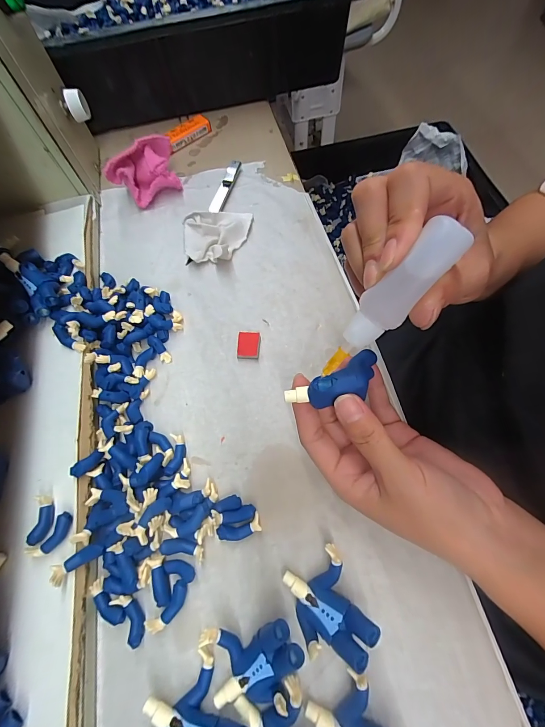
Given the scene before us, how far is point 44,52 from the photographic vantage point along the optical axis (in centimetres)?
30.3

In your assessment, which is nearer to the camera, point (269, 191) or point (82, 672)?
point (82, 672)

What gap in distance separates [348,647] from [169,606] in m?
0.107

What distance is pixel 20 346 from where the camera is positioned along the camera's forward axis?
0.258 metres

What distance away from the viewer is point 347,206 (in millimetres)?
645

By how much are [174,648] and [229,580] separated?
0.047 m

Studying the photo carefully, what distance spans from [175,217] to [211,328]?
148mm

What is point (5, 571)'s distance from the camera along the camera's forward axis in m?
0.200

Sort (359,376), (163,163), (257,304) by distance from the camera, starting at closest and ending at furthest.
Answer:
1. (359,376)
2. (257,304)
3. (163,163)

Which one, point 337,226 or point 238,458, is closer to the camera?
point 238,458

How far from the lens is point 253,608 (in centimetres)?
19.8

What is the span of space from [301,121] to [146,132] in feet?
3.010

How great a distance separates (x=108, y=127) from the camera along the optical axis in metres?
0.398

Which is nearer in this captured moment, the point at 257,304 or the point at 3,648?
the point at 3,648

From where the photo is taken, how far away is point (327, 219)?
0.636 metres

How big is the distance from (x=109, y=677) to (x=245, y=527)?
4.33 inches

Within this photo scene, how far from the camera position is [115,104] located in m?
0.378

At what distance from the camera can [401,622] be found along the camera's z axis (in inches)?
7.52

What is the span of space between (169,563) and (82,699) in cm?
7.4

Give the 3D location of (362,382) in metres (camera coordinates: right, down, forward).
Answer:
(0.049, 0.011, 0.176)

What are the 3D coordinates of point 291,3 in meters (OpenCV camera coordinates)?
(0.020, -0.362, 0.325)

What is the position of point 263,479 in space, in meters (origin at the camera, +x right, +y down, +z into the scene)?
(-0.006, 0.083, 0.230)

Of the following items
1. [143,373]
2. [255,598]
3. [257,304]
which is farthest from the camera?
[257,304]
